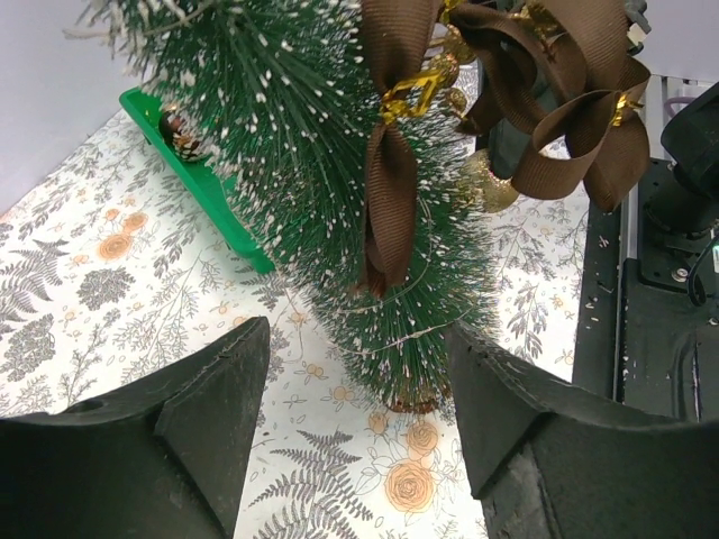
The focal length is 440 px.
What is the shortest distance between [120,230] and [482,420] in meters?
0.545

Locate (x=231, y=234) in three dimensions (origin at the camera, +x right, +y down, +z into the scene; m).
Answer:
(-0.130, -0.040, 0.441)

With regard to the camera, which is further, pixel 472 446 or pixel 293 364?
pixel 293 364

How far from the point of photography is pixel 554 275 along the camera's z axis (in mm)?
466

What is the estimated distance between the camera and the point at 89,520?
0.057m

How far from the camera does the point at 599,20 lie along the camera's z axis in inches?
4.79

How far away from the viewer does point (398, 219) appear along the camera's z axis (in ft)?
0.439

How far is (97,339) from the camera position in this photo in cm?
44.6

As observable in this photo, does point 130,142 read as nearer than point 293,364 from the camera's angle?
No

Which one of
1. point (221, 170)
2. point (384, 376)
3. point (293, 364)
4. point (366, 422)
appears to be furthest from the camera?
point (293, 364)

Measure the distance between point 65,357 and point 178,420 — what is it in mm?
450

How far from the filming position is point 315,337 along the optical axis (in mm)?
437

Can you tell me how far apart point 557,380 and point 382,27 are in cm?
9.3

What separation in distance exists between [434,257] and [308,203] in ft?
0.201

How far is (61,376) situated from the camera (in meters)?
0.424

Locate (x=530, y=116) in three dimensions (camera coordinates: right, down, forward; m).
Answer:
(0.057, -0.053, 0.146)

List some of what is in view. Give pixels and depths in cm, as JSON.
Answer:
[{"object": "ribbon", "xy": [391, 167], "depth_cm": 12.9}]

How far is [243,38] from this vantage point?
0.312 feet
